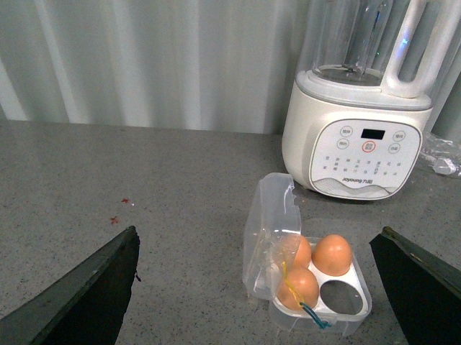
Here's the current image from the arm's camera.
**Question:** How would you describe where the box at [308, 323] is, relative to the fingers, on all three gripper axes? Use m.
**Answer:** right 0.069, then down 0.198, then forward 0.095

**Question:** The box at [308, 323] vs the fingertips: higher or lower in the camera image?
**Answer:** lower

